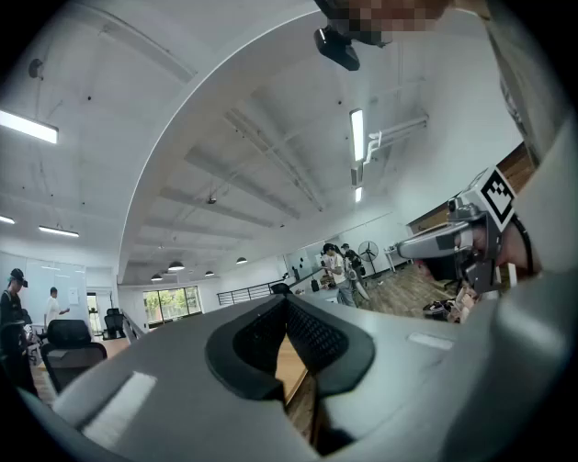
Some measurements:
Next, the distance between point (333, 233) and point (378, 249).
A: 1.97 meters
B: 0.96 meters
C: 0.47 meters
A
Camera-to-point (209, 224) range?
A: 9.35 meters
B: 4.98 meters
B
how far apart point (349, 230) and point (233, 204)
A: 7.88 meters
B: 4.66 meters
B
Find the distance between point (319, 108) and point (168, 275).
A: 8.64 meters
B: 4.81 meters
A
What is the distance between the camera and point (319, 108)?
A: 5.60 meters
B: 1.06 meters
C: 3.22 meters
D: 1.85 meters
D
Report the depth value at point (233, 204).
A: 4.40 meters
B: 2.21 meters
A
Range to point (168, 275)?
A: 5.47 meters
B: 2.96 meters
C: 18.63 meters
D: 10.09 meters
A
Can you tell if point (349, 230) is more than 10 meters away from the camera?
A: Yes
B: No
B
